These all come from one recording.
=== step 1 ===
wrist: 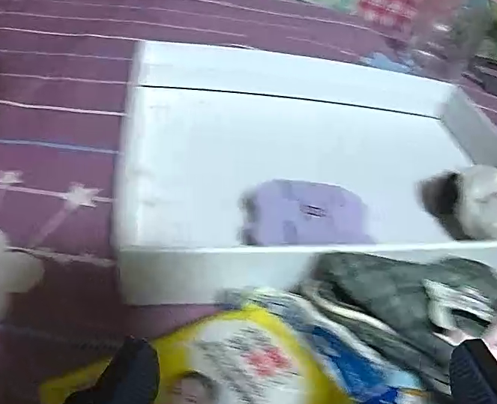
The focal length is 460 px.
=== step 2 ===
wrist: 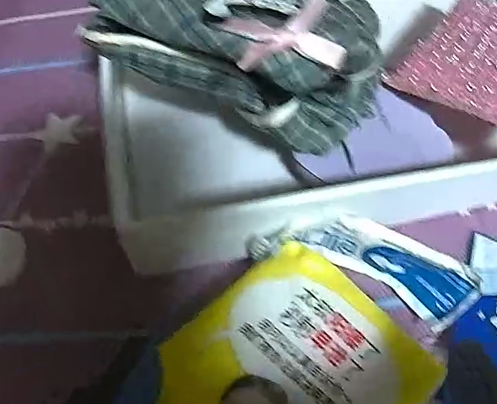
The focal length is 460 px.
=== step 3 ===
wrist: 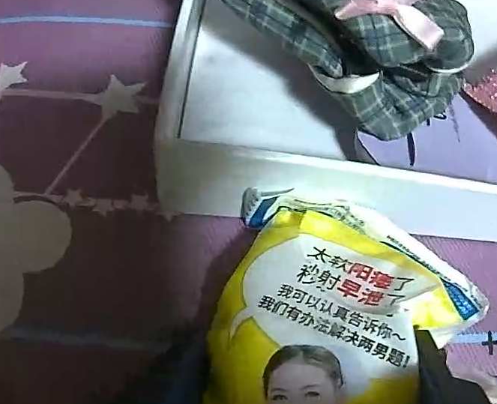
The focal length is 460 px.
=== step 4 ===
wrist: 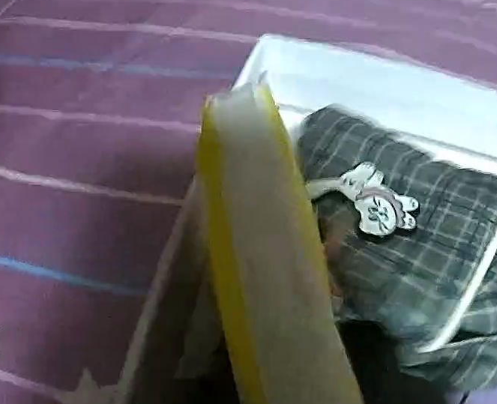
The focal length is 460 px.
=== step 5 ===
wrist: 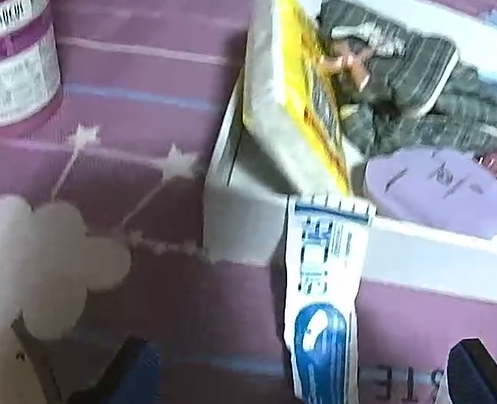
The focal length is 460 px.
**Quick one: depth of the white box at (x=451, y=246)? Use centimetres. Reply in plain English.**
Along the camera's viewing axis, the white box at (x=451, y=246) is 15.1 cm out.

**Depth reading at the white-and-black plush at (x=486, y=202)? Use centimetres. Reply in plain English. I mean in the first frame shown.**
The white-and-black plush at (x=486, y=202) sits 25.0 cm from the camera.

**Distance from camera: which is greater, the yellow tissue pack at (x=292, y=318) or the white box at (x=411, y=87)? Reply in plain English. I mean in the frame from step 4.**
For the yellow tissue pack at (x=292, y=318) versus the white box at (x=411, y=87), the deeper object is the white box.

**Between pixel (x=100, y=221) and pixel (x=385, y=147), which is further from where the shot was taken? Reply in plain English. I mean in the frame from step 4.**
Of pixel (x=385, y=147) and pixel (x=100, y=221), the one with the larger depth is pixel (x=100, y=221).

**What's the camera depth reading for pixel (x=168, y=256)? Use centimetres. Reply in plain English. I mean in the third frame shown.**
The z-distance from the camera to pixel (x=168, y=256) is 14.1 cm.

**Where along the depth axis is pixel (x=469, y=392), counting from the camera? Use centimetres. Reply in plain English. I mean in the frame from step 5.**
Seen from the camera, pixel (x=469, y=392) lies at a depth of 9.1 cm.

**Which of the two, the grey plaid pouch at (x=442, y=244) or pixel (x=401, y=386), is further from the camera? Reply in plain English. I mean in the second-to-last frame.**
As for the grey plaid pouch at (x=442, y=244) and pixel (x=401, y=386), the farther away is the grey plaid pouch at (x=442, y=244).

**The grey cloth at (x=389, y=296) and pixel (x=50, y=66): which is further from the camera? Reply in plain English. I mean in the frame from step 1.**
Measured from the camera, the farther of the grey cloth at (x=389, y=296) and pixel (x=50, y=66) is pixel (x=50, y=66).

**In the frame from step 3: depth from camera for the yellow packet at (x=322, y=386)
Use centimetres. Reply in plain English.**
The camera is separated from the yellow packet at (x=322, y=386) by 9.9 cm.

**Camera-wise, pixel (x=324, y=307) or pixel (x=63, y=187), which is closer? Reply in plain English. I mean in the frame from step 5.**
Between pixel (x=324, y=307) and pixel (x=63, y=187), the lens is nearest to pixel (x=324, y=307).

